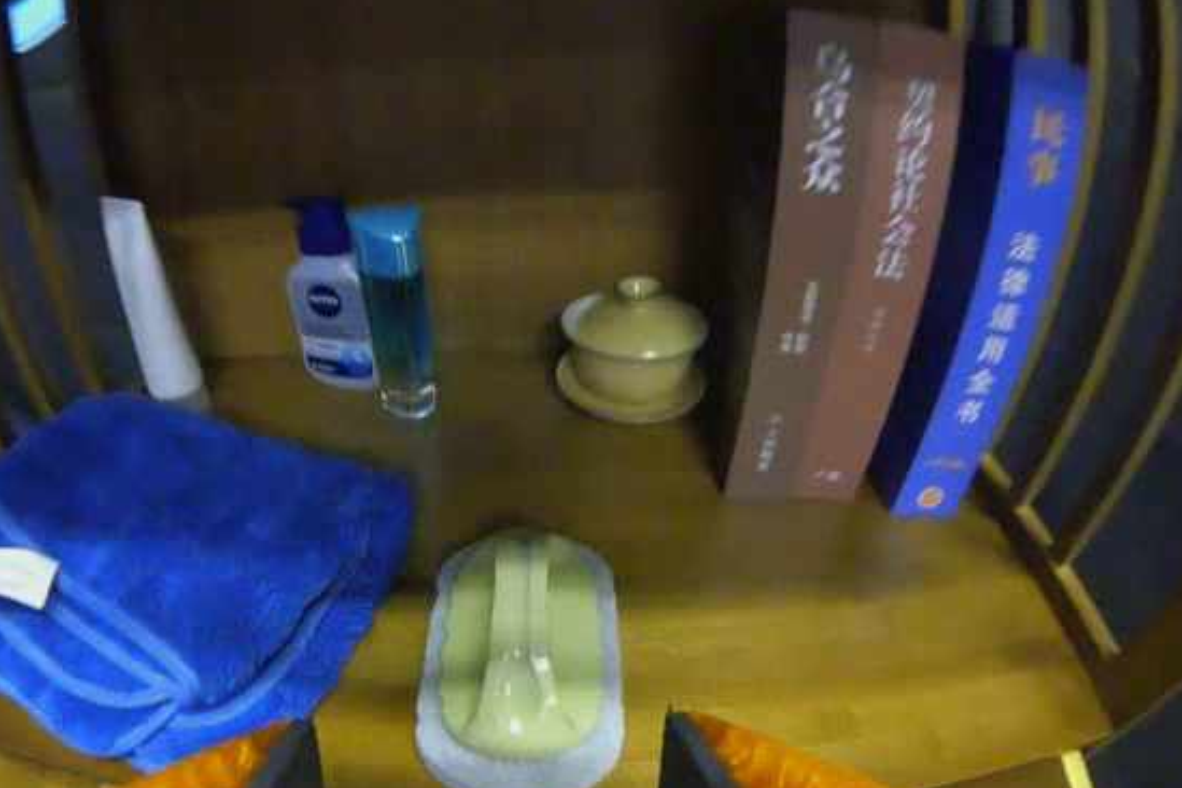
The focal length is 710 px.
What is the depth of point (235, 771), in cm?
11.3
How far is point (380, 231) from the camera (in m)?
0.327
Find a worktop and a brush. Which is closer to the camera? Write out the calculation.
Worktop: pixel (821, 614), depth ≈ 27.8 cm
Brush: pixel (519, 670), depth ≈ 21.2 cm
Comparison: 21.2 < 27.8
Answer: brush
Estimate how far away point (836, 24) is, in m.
0.185
